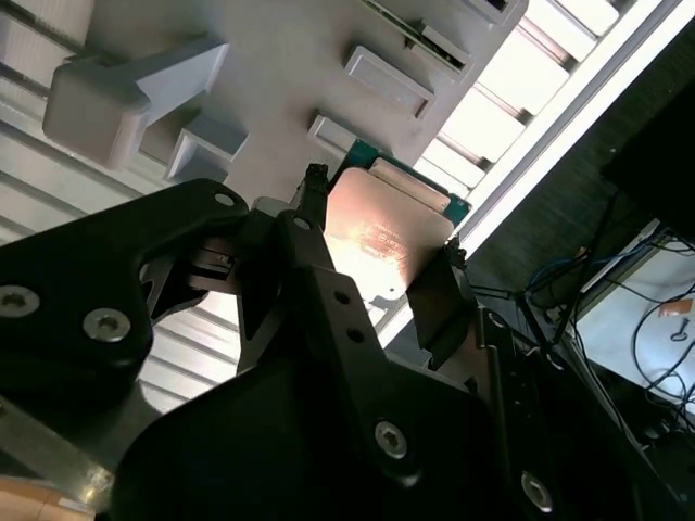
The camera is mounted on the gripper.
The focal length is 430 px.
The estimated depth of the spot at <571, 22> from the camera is 0.26 meters.
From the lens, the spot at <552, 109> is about 0.28 meters away.
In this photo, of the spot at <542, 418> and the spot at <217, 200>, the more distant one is the spot at <217, 200>.
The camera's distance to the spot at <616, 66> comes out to 0.27 meters.
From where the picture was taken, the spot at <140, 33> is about 0.26 meters away.
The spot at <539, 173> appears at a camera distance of 0.31 meters.
